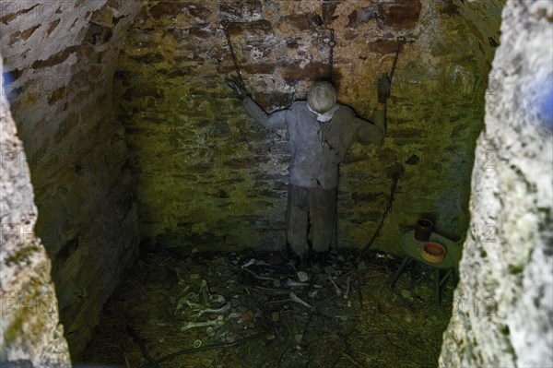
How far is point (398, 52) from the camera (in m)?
3.50
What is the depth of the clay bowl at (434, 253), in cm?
363.6
